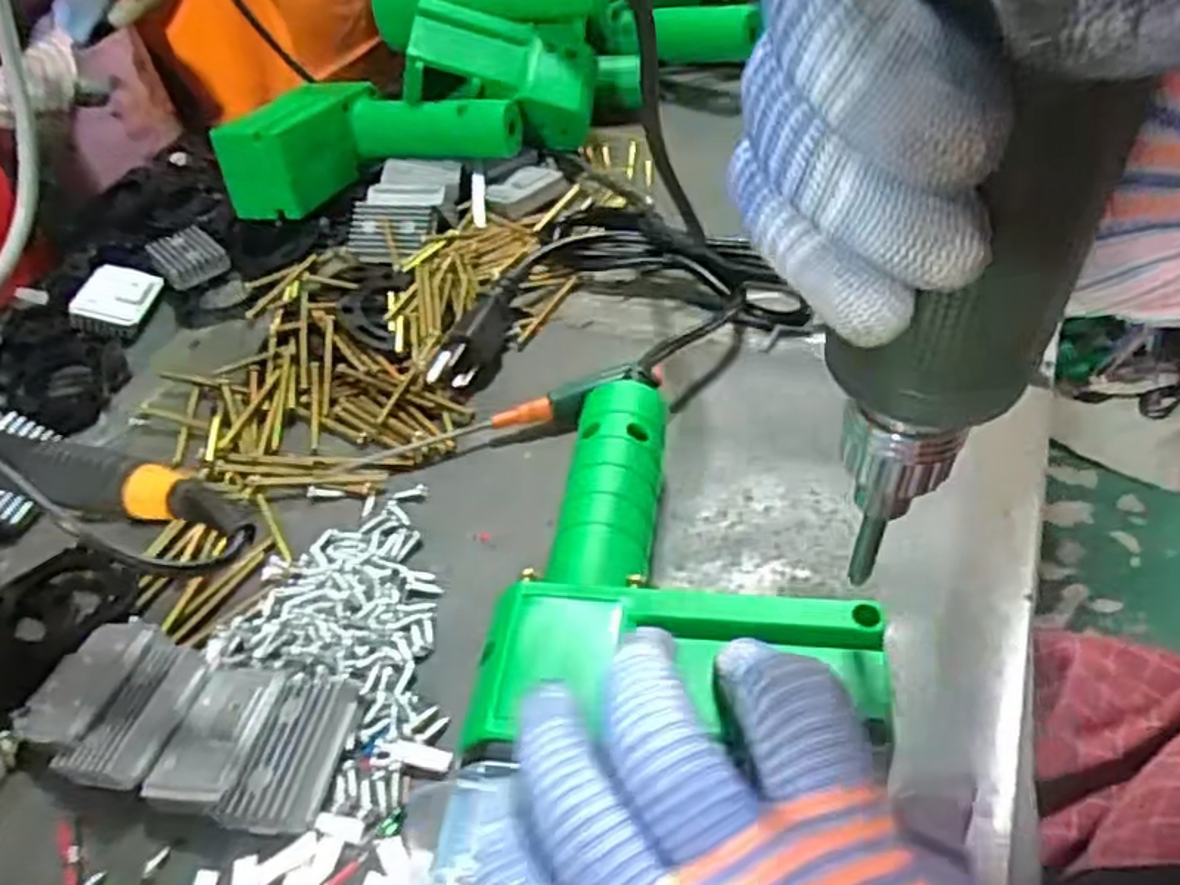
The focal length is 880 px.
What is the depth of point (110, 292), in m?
0.47
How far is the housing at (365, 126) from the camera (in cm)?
53.6
